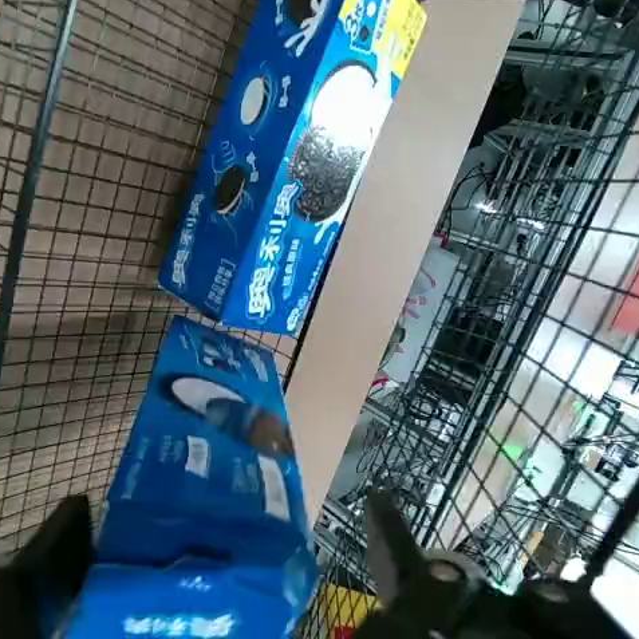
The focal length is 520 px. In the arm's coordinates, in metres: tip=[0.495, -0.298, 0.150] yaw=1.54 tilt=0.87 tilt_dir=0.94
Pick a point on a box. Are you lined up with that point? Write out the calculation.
Box: at (323, 62)
Spot straight below the gripper: (32, 325)
Error right in the picture ≈ 0.123 m
Error up in the picture ≈ 0.105 m
Picture right, in the arm's axes = (cos(yaw), sin(yaw)) = (cos(1.54), sin(1.54)) = (0.031, 1.000)
Picture up, in the arm's axes = (-sin(yaw), cos(yaw)) = (-1.000, 0.031)
Move = error right × picture right + error up × picture up = 0.123 × (0.031, 1.000) + 0.105 × (-1.000, 0.031) = (-0.101, 0.126) m
Target = tip + move = (0.495, -0.298) + (-0.101, 0.126) = (0.394, -0.172) m
Length of the move = √((-0.101)² + 0.126²) = 0.161 m
Lined up (within 0.02 m)? 0.161 ≥ 0.02, so no
